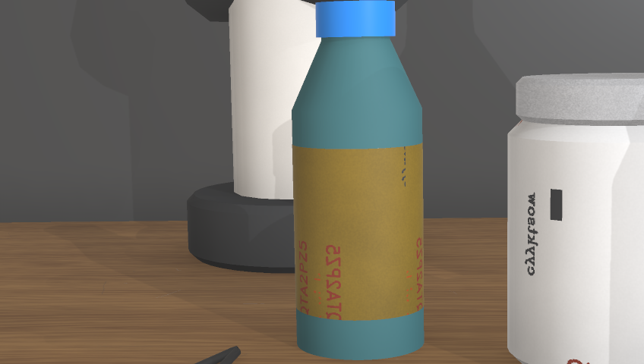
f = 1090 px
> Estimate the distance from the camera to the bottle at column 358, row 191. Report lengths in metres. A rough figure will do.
0.40 metres
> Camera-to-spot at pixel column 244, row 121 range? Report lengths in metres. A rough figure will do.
0.59 metres
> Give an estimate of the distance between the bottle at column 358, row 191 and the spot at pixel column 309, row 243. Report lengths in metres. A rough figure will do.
0.03 metres
